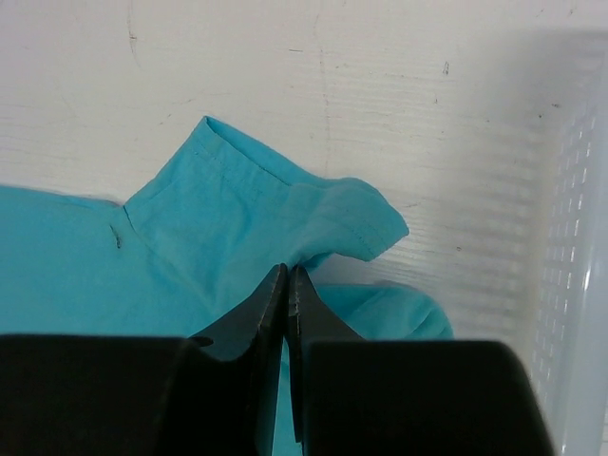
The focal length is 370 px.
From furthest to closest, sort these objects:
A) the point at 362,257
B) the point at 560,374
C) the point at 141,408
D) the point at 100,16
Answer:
the point at 100,16 > the point at 560,374 > the point at 362,257 > the point at 141,408

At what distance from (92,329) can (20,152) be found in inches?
4.96

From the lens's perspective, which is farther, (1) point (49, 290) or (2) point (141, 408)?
(1) point (49, 290)

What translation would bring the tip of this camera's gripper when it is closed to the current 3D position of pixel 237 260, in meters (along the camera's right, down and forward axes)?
(-0.032, -0.001, 0.065)

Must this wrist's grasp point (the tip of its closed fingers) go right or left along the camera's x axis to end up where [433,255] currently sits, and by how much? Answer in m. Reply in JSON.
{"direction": "right", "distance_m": 0.080}

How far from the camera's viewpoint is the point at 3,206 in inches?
9.54

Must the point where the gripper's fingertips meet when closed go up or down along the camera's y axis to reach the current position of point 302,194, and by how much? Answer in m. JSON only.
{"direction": "up", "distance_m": 0.039}

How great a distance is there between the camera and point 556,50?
0.673 feet

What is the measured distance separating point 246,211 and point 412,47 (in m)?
0.136

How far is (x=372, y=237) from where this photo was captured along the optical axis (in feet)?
0.581

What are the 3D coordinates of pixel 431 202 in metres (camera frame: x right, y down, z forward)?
(0.073, -0.018, 0.213)

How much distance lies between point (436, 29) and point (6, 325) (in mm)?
326

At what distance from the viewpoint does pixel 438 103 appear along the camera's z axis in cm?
21.2

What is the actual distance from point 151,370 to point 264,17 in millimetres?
240

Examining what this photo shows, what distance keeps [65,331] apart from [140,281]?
62 mm

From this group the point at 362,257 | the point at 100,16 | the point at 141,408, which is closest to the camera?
the point at 141,408

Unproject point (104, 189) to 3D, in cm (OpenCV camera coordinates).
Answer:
(-12.7, -2.8, 23.5)

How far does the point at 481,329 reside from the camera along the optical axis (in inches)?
8.25

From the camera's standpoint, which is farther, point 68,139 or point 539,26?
point 68,139

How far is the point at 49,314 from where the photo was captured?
237 millimetres

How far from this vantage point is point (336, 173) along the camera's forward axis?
219 millimetres

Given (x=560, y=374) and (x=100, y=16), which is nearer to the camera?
(x=560, y=374)

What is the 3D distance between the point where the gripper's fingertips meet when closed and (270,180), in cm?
8.5

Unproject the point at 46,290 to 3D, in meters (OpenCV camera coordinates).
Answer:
(-0.167, 0.037, 0.238)

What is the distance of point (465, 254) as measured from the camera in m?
0.211

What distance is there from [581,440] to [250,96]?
0.889ft

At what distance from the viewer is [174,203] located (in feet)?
0.743
